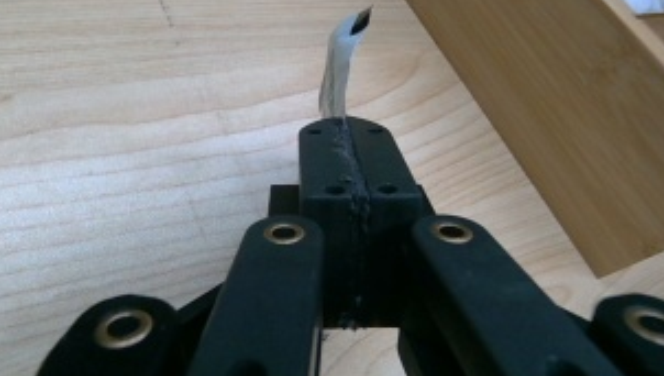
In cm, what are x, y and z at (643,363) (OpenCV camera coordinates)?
(3.4, 1.9, 5.5)

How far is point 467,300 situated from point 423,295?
0.01m

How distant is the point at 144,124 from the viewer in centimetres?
16.7

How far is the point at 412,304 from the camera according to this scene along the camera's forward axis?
0.273 feet

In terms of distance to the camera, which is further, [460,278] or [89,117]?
[89,117]

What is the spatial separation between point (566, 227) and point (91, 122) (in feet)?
0.66

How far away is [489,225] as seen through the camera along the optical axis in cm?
20.5

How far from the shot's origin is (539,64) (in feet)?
0.69

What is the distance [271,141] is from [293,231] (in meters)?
0.11

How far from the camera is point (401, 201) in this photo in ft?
0.28

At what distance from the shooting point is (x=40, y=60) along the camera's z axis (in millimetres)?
166

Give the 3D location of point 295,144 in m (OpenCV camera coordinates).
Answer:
(-0.015, -0.017, 0.188)

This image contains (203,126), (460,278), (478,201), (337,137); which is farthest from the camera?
(478,201)

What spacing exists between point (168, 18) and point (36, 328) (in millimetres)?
131

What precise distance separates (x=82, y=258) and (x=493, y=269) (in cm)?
12.0

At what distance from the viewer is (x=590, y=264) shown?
21.4 cm

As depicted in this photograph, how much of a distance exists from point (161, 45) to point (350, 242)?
142 millimetres

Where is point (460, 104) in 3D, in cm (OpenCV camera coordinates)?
(6.3, -4.2, 23.9)

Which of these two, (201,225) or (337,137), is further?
(201,225)

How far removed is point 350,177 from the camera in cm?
9.4

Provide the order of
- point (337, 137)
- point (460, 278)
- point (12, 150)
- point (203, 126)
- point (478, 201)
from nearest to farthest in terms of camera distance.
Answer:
point (460, 278), point (337, 137), point (12, 150), point (203, 126), point (478, 201)

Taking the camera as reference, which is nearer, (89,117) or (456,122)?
(89,117)

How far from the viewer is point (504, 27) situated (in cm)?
22.3
